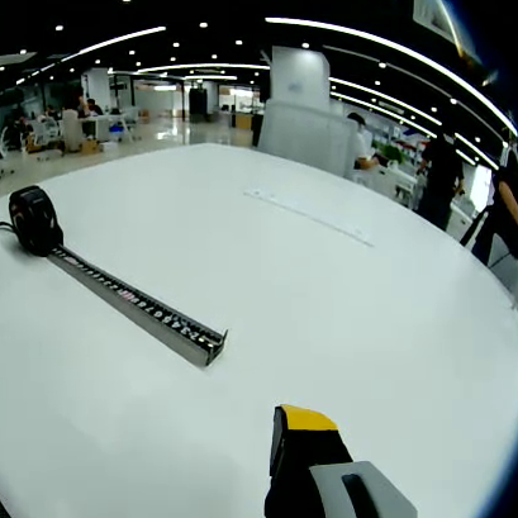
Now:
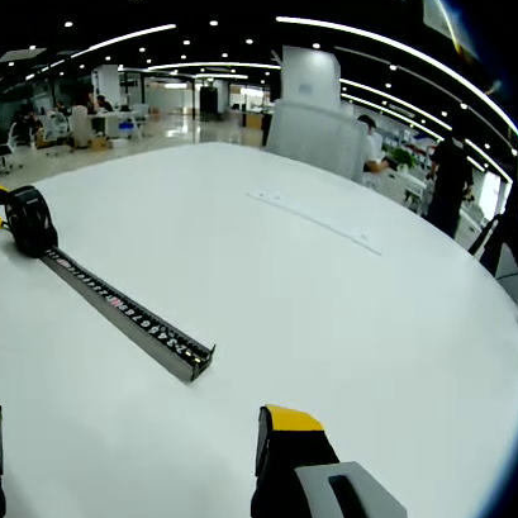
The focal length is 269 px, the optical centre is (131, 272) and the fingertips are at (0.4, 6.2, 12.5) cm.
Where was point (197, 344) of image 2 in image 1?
[209, 331]
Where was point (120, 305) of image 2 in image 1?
[132, 298]
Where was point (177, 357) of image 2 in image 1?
[192, 344]
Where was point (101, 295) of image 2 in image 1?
[112, 289]
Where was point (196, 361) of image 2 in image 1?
[210, 346]
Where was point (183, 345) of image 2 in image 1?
[196, 332]
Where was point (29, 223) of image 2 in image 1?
[36, 222]
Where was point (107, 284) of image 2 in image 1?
[116, 279]
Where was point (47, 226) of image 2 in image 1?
[53, 225]
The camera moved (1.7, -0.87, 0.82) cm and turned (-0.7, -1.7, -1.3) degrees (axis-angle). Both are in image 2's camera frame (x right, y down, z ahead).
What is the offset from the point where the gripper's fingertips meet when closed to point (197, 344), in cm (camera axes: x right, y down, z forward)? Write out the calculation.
Match in image 1: (209, 331)
Lens distortion: small
Without the rotation = (209, 331) rotated by (0.7, 1.7, 1.3) degrees = (216, 330)
Parallax in x = 216 - 197 = 19 px
Pixels from centre = 216 - 131 = 85 px
Depth = (focal length × move right - pixels from centre × move ahead) / parallax = (269 × 1.7 - 85 × 0.82) / 19 = (457.3 - 69.7) / 19 = 387.6 / 19 = 20.4 cm
Right of the camera ≈ 5.2 cm
Down from the camera ≈ 5.7 cm
From the fingertips = (right, down, depth) - fingertips = (5.2, 5.7, 20.4) - (0.4, 6.2, 12.5) = (4.8, -0.5, 7.9) cm
Between the fingers? no
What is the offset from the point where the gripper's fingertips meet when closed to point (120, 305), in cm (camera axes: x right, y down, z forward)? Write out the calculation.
Match in image 1: (132, 298)
Lens distortion: small
Without the rotation = (132, 298) rotated by (0.7, 1.7, 1.3) degrees = (139, 295)
Parallax in x = 139 - 120 = 19 px
Pixels from centre = 139 - 131 = 8 px
Depth = (focal length × move right - pixels from centre × move ahead) / parallax = (269 × 1.7 - 8 × 0.82) / 19 = (457.3 - 6.56) / 19 = 450.74 / 19 = 23.7 cm
Right of the camera = (x - centre x) × depth / focal length = (120 - 131) × 23.7 / 269 = -1.0 cm
Down from the camera = (y - centre y) × depth / focal length = (305 - 272) × 23.7 / 269 = 2.9 cm
From the fingertips = (right, down, depth) - fingertips = (-1.0, 2.9, 23.7) - (0.4, 6.2, 12.5) = (-1.4, -3.3, 11.2) cm
Between the fingers? no
